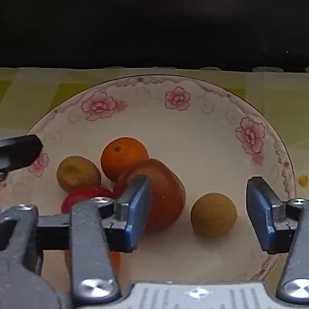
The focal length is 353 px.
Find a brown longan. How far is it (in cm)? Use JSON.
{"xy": [213, 215], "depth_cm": 18.6}
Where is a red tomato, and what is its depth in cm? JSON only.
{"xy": [164, 190], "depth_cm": 18.0}
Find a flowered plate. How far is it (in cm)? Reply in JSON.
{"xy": [195, 101], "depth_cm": 24.8}
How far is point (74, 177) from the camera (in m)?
0.203
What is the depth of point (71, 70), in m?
0.314
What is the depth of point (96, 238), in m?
0.075
